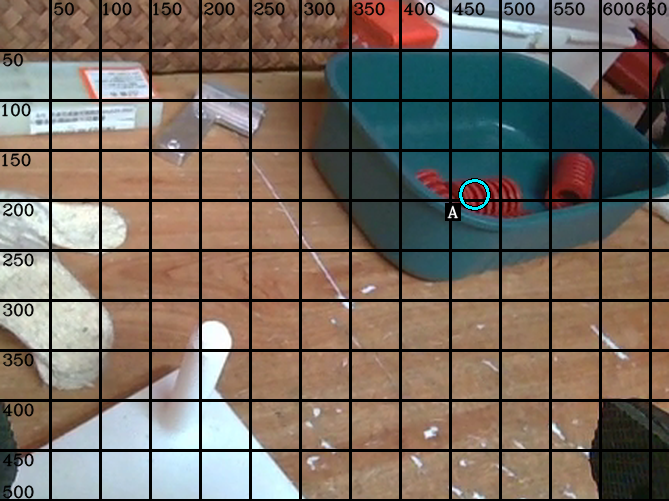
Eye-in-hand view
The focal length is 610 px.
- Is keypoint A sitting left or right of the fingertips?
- Right.
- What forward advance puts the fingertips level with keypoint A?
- About 281 millimeters.
